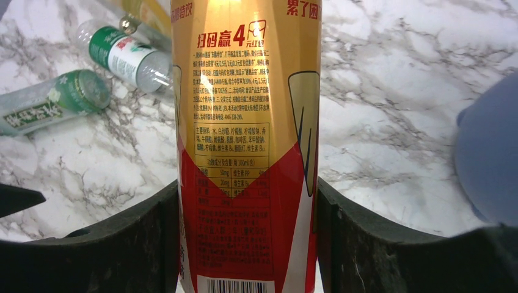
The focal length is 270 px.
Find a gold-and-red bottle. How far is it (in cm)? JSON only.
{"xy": [247, 42], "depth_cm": 9.1}
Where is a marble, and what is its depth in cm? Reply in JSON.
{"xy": [418, 53], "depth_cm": 36.4}
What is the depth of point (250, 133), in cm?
9.6
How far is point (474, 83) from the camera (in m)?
0.348
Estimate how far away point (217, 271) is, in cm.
10.4
